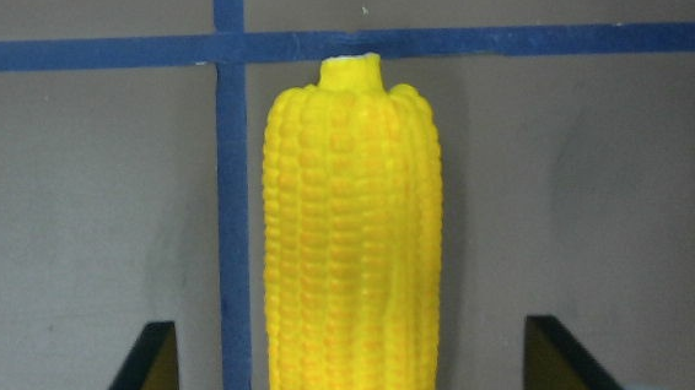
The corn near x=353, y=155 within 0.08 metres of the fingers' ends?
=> yes
